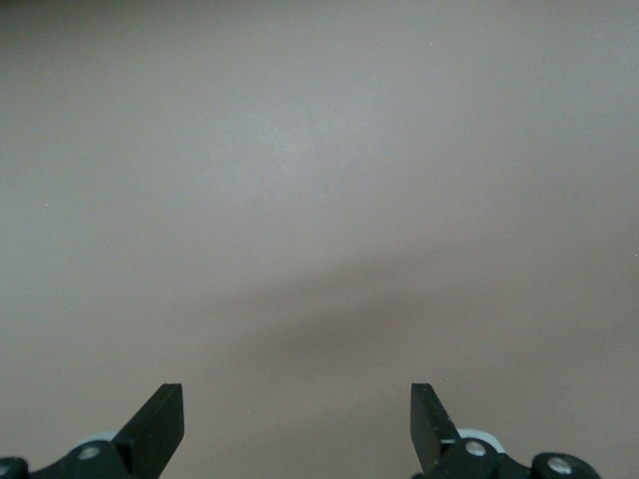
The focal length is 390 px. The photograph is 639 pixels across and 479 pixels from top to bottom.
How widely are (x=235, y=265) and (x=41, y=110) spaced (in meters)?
0.334

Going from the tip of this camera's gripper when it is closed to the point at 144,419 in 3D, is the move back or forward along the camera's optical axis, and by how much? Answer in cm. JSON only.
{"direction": "back", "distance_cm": 4.3}

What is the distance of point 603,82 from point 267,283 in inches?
21.59

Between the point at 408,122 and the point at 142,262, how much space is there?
423 millimetres

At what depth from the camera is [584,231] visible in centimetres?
55.8

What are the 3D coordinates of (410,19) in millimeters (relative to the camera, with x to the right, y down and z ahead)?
(119, -302, 516)

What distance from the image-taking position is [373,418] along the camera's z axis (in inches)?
23.02

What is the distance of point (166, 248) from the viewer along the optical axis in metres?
0.545

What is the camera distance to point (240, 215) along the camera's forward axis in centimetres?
54.2

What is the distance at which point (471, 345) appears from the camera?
0.575m

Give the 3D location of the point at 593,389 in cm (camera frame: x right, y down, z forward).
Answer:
(41.5, 22.4, 58.8)

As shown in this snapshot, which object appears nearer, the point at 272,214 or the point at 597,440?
the point at 272,214

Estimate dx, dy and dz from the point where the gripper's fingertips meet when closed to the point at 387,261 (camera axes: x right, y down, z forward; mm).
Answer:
(104, -36, 392)

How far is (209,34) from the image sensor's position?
0.512 m

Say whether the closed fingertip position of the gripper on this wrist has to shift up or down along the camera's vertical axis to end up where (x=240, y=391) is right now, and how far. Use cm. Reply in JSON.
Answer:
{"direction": "down", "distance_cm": 15.8}

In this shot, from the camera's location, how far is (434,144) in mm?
537

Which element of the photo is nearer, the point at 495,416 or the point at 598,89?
the point at 598,89

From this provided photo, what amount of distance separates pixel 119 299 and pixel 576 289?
0.669 m

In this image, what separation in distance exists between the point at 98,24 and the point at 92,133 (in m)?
0.141

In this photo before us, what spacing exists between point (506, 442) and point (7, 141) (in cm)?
84.6

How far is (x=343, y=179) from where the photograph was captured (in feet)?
1.772

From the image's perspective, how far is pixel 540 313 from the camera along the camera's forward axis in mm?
571

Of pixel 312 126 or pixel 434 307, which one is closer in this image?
pixel 312 126

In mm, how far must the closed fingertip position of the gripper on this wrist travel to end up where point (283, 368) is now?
428

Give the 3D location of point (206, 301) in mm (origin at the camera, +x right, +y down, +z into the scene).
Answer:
(-168, 84, 556)
